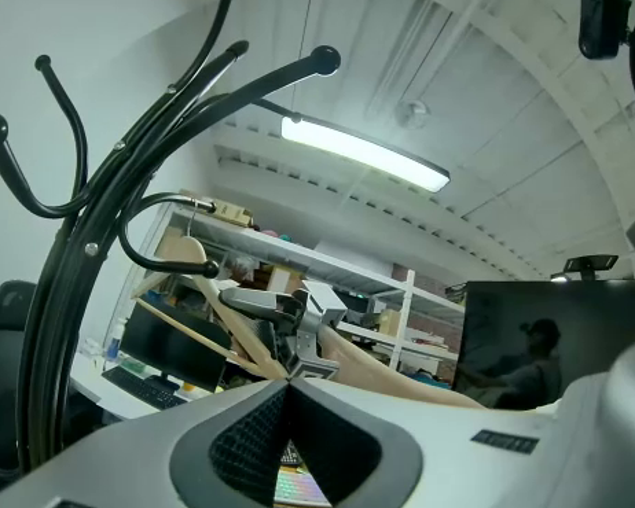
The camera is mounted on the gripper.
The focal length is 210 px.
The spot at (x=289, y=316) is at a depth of 11 inches.
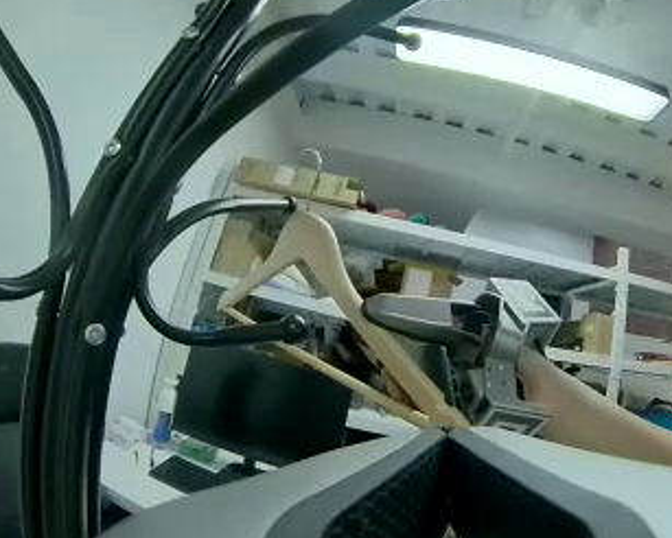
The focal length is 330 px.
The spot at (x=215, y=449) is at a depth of 50 inches.
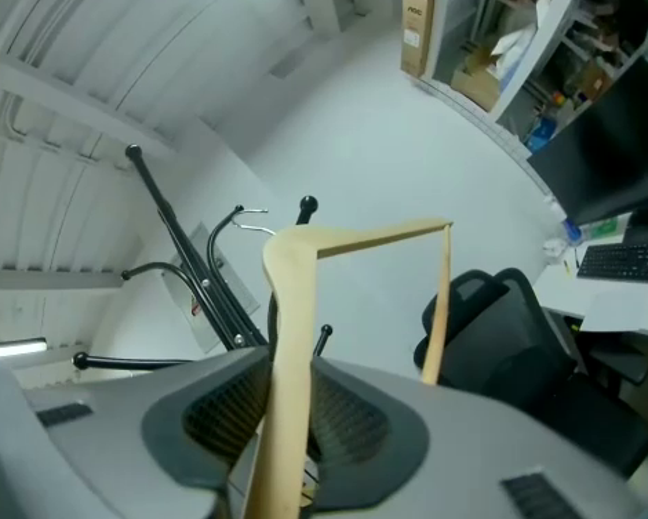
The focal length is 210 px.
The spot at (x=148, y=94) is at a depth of 30 inches.
